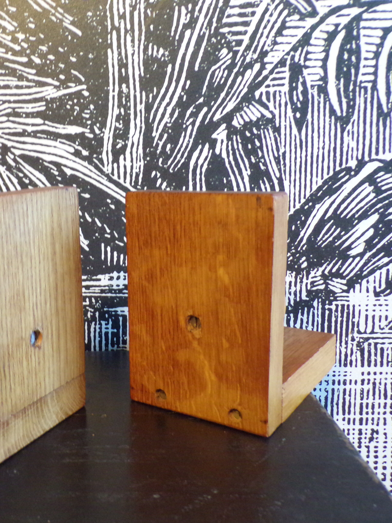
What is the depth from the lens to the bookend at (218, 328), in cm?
39.2
